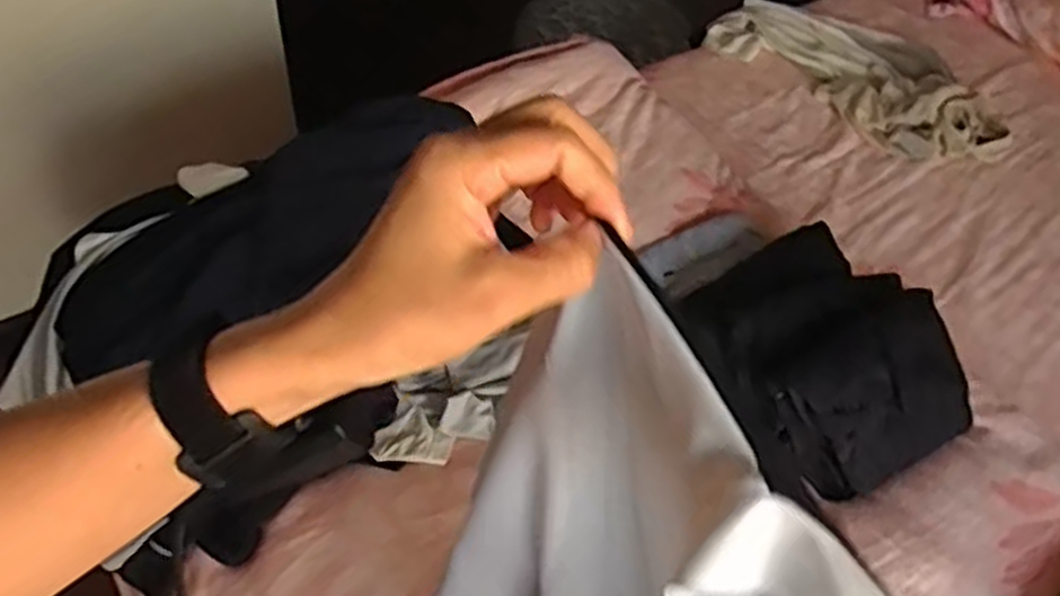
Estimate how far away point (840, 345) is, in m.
0.944
